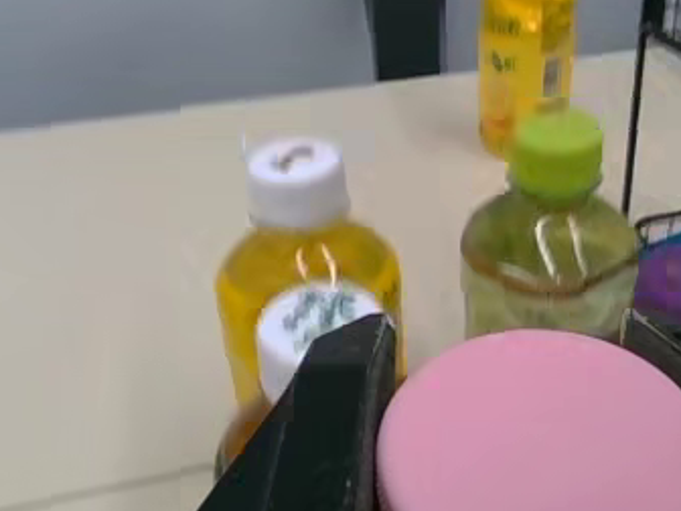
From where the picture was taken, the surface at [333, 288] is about 21 cm away.
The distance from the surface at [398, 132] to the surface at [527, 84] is 12 cm.
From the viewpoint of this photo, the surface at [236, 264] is 27 cm away.
